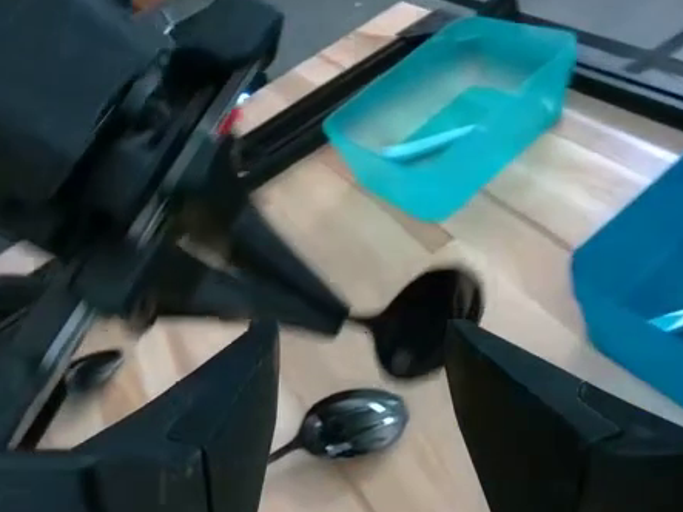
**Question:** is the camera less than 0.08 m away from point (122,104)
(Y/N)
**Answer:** N

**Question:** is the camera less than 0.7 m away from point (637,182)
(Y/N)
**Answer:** Y

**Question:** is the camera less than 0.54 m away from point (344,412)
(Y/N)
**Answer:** Y

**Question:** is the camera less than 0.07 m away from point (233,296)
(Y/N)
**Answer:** N

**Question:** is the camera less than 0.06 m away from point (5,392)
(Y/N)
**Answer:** N

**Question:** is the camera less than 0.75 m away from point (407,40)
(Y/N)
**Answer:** Y

